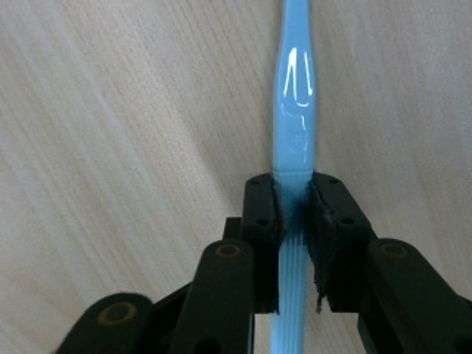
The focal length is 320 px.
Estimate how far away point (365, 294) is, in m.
0.070
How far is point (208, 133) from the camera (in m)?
0.098
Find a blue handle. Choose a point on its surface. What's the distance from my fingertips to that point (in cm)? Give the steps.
Where the fingertips would meet: pixel (294, 195), depth: about 11.2 cm
Blue handle: pixel (294, 148), depth: about 8.6 cm
Ahead = object depth - fingertip depth = 8.6 - 11.2 = -2.6 cm
Right of the fingertips: about -0.3 cm
Down from the fingertips: about -1.4 cm
Straight-line distance = sqrt(ahead^2 + right^2 + down^2) = sqrt((-2.6)^2 + (-0.3)^2 + (-1.4)^2) = 3.0 cm
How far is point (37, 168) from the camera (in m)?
0.101
